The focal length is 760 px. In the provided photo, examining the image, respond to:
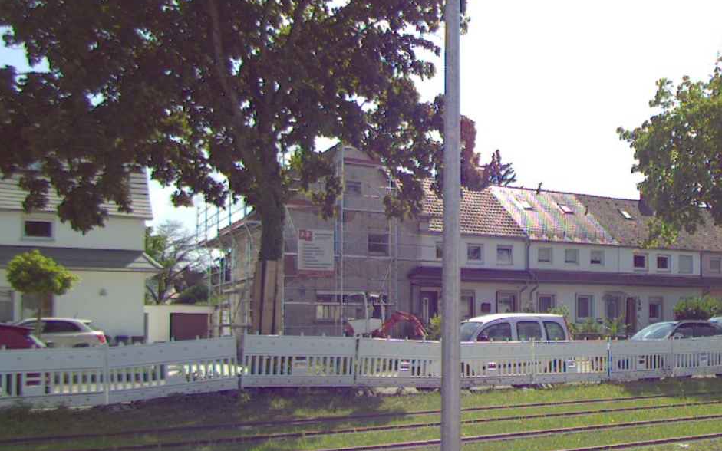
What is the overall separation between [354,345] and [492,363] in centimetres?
334

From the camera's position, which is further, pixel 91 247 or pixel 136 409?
pixel 91 247

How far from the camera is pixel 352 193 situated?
1389 inches

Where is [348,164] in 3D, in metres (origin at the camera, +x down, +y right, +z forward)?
(-2.66, -0.46, 35.33)

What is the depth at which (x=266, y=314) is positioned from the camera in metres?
15.2

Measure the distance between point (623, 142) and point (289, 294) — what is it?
16.7 m

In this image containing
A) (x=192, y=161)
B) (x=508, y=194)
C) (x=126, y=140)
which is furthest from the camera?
(x=508, y=194)

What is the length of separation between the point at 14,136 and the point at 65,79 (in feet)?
5.70

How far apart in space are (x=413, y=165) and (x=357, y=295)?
15.5 metres

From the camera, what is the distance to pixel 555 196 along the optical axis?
145ft

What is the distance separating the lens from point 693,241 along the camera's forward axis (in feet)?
143

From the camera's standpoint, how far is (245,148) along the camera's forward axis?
50.4ft

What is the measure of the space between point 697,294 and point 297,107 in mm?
35155

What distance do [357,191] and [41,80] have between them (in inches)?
826

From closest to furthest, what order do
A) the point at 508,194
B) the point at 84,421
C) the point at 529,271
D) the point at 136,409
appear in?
the point at 84,421 → the point at 136,409 → the point at 529,271 → the point at 508,194

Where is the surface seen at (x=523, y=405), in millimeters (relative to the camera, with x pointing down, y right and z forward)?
(3022, 2840, 12787)

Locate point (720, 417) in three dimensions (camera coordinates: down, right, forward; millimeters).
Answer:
(2808, 5494, 10728)

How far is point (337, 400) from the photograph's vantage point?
13471 mm

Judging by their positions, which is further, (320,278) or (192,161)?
(320,278)

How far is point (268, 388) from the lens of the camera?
14.3 m

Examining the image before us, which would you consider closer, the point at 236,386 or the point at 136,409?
the point at 136,409

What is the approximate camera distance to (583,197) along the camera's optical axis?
148 ft

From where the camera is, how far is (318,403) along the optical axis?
43.5 feet
